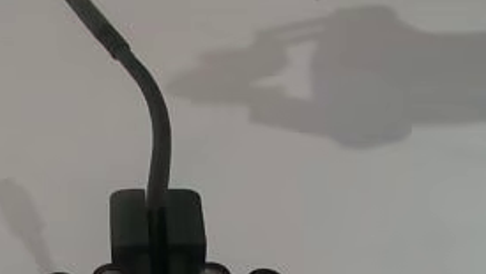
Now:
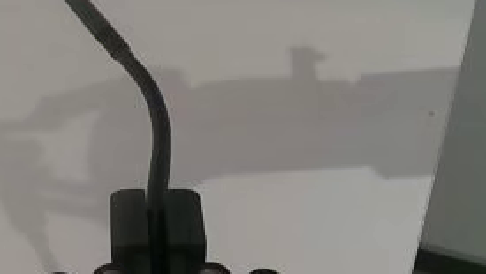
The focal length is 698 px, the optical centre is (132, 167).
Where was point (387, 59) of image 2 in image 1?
out of view
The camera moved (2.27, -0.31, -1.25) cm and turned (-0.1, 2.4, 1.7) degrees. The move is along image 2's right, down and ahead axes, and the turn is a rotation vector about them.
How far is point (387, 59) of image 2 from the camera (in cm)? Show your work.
Same point in image 1: out of view, so can't triangulate
Estimated depth ≈ 32.3 cm
